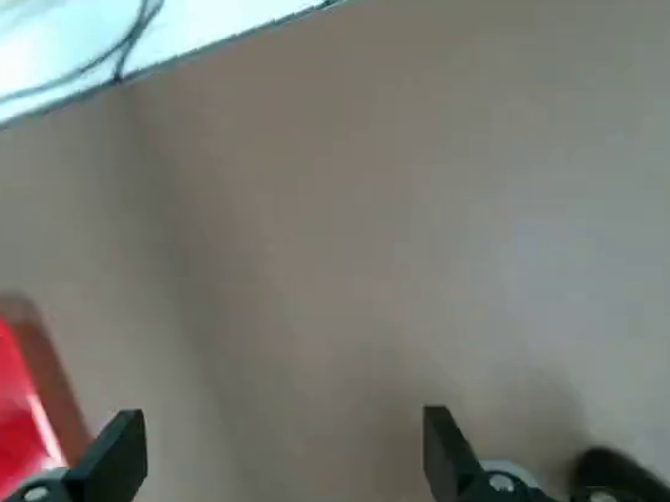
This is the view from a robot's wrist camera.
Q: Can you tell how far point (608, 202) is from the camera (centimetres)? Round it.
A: 58 cm
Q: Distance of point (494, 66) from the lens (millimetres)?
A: 556 mm
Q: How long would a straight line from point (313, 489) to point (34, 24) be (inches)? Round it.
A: 25 in
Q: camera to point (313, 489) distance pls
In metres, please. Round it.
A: 0.57 m
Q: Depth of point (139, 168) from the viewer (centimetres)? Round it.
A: 53 cm
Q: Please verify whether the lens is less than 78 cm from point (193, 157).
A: Yes
